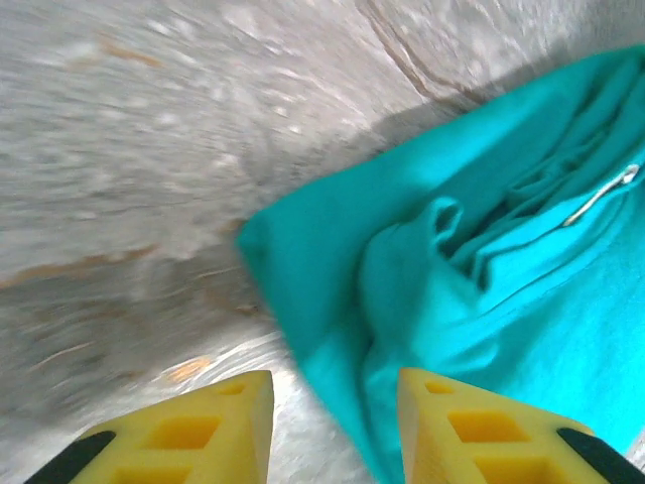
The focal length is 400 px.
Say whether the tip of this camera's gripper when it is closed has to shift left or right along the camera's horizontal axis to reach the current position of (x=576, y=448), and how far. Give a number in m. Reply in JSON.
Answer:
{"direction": "right", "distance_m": 0.035}

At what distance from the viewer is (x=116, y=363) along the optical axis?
0.103 m

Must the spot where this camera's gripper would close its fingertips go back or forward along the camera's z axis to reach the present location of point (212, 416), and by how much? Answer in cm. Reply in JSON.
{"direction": "back", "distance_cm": 2.3}

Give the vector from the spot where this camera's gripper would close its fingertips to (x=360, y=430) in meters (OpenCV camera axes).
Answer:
(0.009, 0.026, 0.036)

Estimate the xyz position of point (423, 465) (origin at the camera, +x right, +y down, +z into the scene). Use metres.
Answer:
(0.017, 0.038, 0.067)

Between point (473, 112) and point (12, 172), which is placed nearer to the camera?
point (12, 172)

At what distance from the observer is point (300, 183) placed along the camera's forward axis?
0.397 ft

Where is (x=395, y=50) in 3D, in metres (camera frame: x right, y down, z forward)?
(0.023, -0.064, 0.131)

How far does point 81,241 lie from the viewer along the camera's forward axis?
9.7 cm

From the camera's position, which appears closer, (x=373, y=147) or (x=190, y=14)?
(x=190, y=14)

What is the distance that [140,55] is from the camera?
98 millimetres

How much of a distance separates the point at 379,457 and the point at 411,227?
79 millimetres

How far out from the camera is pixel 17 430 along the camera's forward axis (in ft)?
0.311

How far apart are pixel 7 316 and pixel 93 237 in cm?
2.6

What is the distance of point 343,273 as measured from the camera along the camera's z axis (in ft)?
0.389

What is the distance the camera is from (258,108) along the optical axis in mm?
113

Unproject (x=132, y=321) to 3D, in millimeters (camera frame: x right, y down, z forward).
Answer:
(-51, 21, 104)

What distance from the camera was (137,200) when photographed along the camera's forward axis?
10.1 cm

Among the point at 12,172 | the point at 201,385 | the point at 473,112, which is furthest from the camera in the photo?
the point at 473,112

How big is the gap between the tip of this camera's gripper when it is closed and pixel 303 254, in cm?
3.9

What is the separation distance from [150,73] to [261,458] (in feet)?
0.310

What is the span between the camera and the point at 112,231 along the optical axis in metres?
0.099

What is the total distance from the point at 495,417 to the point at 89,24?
12.2 centimetres

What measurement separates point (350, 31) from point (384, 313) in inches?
3.44

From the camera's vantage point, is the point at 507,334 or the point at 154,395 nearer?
the point at 154,395

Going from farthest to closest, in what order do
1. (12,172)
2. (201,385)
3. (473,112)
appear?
(473,112) → (201,385) → (12,172)

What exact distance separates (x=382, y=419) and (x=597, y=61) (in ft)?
0.555
